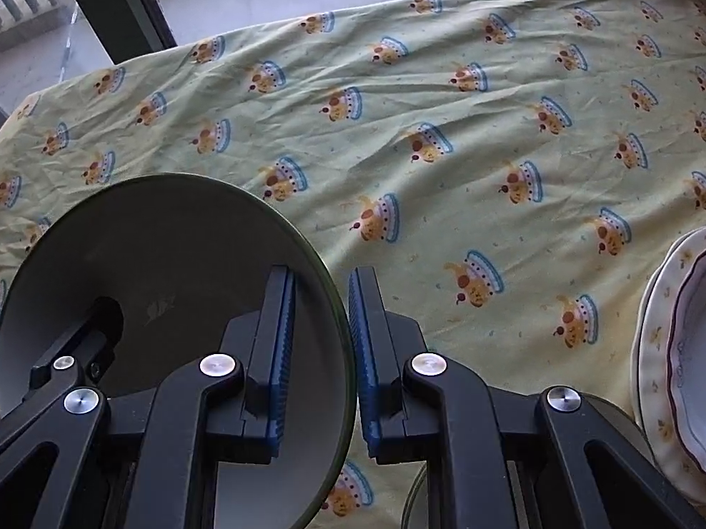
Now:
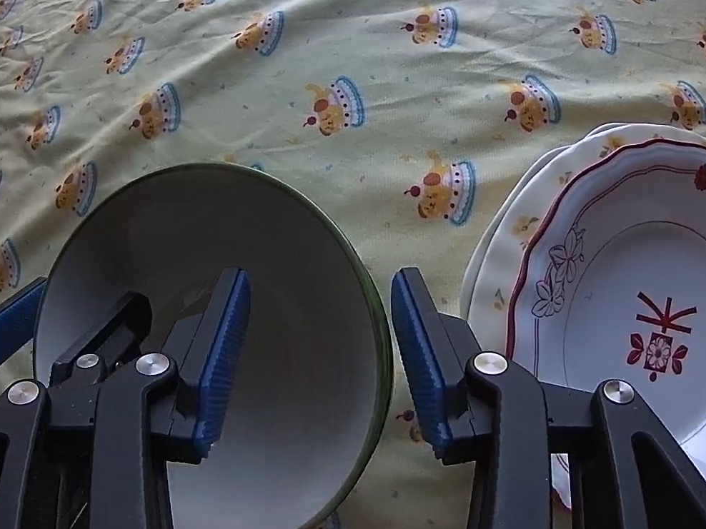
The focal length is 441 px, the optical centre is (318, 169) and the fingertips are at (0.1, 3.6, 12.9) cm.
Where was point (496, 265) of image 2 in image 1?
[646, 367]
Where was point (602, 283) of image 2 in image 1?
[693, 346]
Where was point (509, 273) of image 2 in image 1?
[656, 369]
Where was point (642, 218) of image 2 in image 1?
out of view
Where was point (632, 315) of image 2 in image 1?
out of view
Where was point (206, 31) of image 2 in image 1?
[317, 223]
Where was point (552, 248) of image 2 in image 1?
[678, 343]
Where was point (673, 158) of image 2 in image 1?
out of view
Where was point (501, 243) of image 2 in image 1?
[645, 351]
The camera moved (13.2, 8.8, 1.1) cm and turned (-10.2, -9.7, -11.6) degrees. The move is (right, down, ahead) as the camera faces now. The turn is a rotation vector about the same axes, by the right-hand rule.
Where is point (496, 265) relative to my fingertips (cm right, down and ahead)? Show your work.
Match in image 1: (646, 367)
Lens distortion: too large to triangulate
Depth ≈ 16.6 cm
Right of the camera ≈ 7.2 cm
Down from the camera ≈ 3.9 cm
From the fingertips = (right, down, depth) - fingertips = (7.2, 3.9, 16.6) - (0.1, 3.6, 12.9) = (7.1, 0.3, 3.7) cm
If I closed now, would that point be between the fingertips? no
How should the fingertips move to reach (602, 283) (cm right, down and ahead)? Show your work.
Match in image 1: (693, 346)
Lens distortion: too large to triangulate
Depth ≈ 16.5 cm
Right of the camera ≈ 12.8 cm
Down from the camera ≈ 5.1 cm
From the fingertips = (right, down, depth) - fingertips = (12.8, 5.1, 16.5) - (0.1, 3.6, 12.9) = (12.7, 1.5, 3.6) cm
If I closed now, would that point be between the fingertips? no
